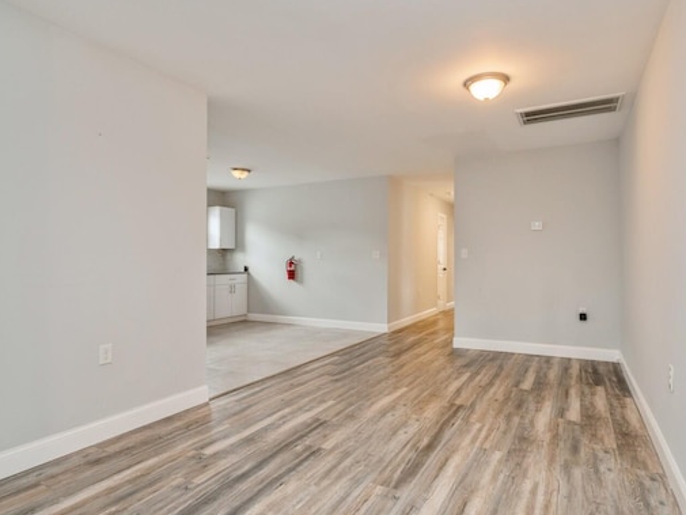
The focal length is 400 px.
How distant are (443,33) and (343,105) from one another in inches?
48.6

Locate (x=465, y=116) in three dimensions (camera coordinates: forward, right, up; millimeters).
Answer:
(3540, 1122, 1284)

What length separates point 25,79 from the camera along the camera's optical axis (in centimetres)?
229

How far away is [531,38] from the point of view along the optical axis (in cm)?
229

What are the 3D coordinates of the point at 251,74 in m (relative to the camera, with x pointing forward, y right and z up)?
(2.90, -0.63, 1.29)

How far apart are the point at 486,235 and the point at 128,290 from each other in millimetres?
3770

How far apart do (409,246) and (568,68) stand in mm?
4272

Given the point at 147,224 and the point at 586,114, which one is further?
the point at 586,114

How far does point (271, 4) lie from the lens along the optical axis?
2114mm

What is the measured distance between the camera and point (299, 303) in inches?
269

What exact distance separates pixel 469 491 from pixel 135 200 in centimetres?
263

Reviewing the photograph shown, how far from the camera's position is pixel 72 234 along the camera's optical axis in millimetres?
2464

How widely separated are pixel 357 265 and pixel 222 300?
2.46m

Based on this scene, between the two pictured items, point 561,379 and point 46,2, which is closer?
point 46,2

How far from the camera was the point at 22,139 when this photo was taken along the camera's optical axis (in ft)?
7.46

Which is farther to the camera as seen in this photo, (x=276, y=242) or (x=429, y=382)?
(x=276, y=242)

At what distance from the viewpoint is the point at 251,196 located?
743 cm

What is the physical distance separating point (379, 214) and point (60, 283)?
434 centimetres

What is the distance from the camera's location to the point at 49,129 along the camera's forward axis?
238cm

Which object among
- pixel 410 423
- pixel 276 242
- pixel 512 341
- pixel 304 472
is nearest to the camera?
pixel 304 472

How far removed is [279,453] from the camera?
7.53ft

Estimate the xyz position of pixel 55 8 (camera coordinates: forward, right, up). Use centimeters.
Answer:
(226, -150, 131)

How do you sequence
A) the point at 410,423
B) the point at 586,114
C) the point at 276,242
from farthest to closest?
the point at 276,242 → the point at 586,114 → the point at 410,423
